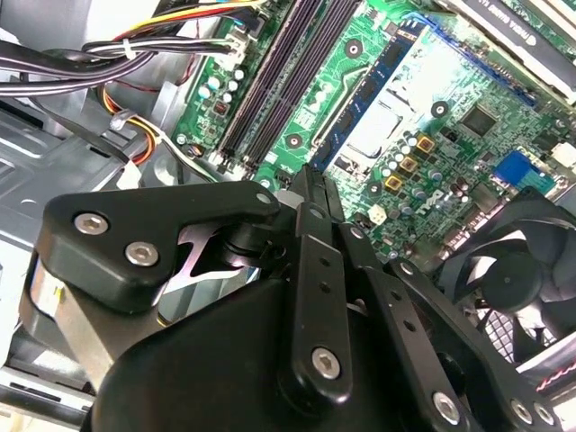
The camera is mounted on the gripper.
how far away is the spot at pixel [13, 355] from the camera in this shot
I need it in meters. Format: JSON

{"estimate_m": 0.197}

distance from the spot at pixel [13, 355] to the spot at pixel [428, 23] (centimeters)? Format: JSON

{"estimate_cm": 30.8}

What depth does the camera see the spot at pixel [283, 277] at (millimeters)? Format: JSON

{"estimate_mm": 93}

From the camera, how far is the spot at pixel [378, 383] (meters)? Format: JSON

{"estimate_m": 0.072}

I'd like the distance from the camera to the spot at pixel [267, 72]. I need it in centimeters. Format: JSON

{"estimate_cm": 23.7}

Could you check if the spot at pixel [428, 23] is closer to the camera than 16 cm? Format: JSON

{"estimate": false}

